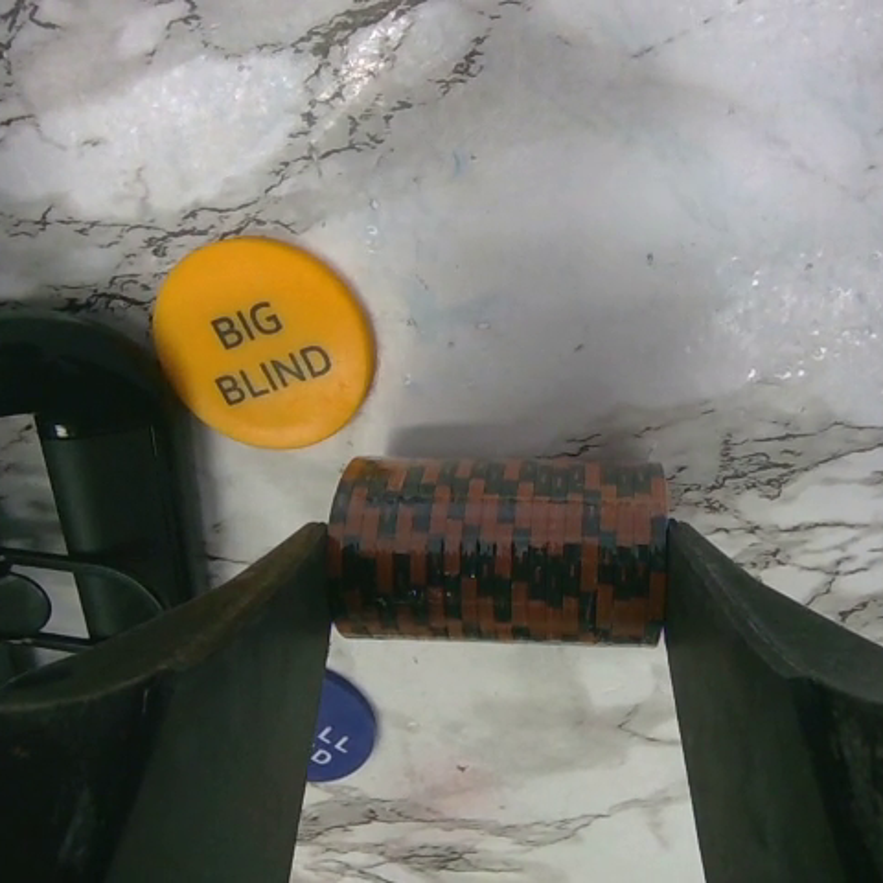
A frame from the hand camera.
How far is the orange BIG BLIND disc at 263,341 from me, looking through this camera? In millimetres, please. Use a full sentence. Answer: The depth of the orange BIG BLIND disc at 263,341 is 158 mm.
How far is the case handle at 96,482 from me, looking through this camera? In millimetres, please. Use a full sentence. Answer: The depth of the case handle at 96,482 is 157 mm.
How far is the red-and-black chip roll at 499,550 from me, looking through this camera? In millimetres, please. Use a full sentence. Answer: The depth of the red-and-black chip roll at 499,550 is 135 mm.
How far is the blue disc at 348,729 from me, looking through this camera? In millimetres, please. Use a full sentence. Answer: The depth of the blue disc at 348,729 is 213 mm.
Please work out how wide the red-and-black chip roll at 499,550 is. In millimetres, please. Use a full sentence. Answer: The width across the red-and-black chip roll at 499,550 works out to 35 mm.
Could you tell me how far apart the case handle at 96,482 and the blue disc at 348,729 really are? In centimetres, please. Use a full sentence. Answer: A straight line from the case handle at 96,482 to the blue disc at 348,729 would be 10.3 cm long.
